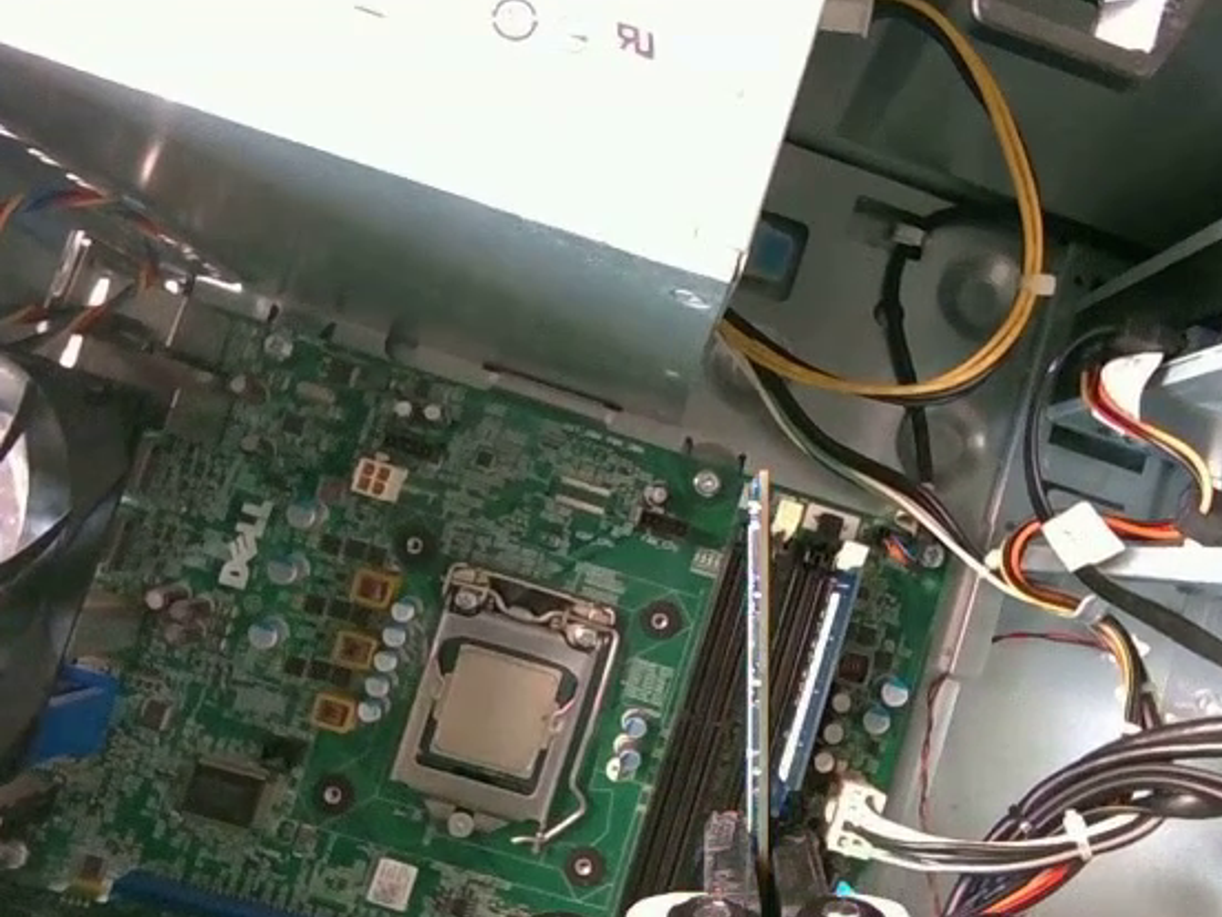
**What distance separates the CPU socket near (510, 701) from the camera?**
around 25.2 centimetres

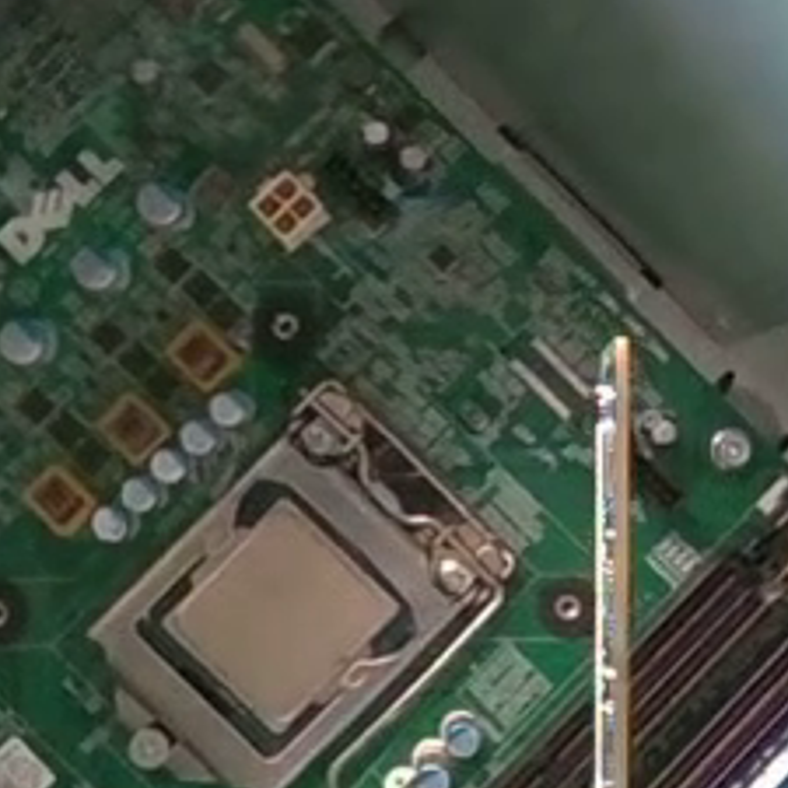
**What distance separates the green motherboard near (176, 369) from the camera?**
around 26.1 centimetres

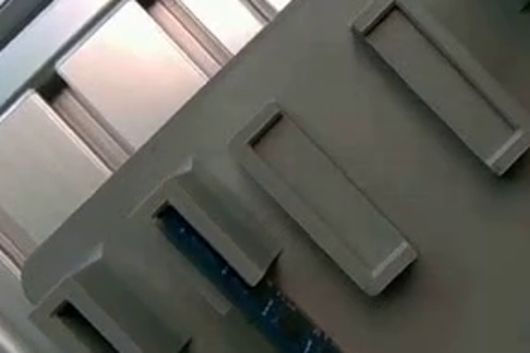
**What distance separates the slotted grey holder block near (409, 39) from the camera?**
around 20.0 centimetres

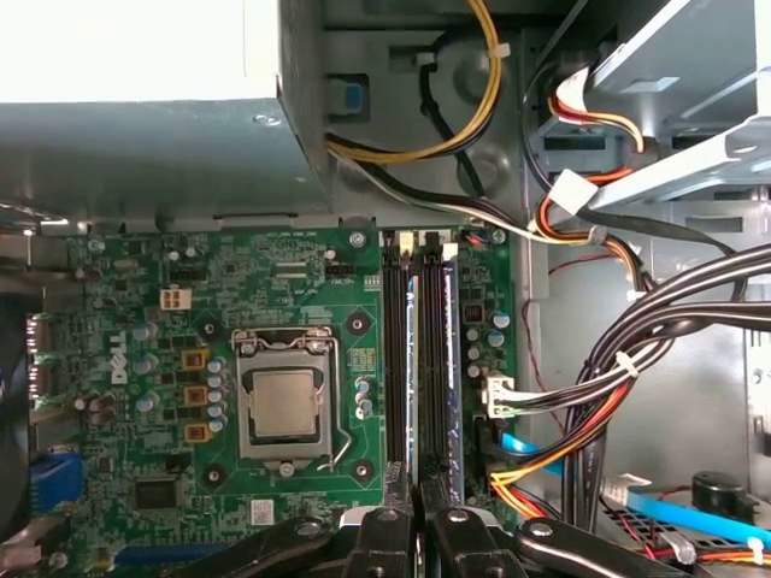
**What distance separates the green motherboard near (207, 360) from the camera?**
around 24.2 centimetres

